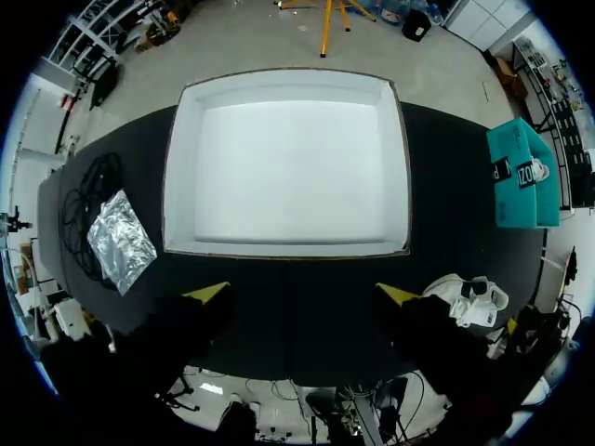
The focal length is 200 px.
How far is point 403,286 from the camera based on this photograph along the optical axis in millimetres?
354

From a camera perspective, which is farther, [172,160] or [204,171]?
[204,171]

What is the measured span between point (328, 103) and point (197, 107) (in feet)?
0.879

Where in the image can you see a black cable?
(79, 199)

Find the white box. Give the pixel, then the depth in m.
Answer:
(289, 249), 0.274 m

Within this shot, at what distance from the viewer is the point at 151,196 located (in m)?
0.355

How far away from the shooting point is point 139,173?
35.4 cm

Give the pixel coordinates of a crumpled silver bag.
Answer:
(122, 243)

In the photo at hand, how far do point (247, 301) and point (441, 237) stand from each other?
43.4 centimetres

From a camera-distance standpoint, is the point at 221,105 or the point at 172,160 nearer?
the point at 172,160

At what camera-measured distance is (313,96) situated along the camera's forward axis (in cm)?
32.7

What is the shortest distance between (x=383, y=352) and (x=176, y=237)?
50.6cm

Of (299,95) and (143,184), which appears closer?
(299,95)

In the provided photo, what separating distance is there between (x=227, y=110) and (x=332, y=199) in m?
0.287

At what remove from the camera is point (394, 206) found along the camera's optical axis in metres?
0.299

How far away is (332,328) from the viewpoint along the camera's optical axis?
35.7 cm

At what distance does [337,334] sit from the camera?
35.8cm

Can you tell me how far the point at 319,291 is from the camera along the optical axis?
35.6cm

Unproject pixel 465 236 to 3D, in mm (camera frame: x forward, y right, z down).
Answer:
(349, 400, 42)

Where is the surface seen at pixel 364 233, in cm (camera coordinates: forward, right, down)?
(34.8, 11.9, 2.7)
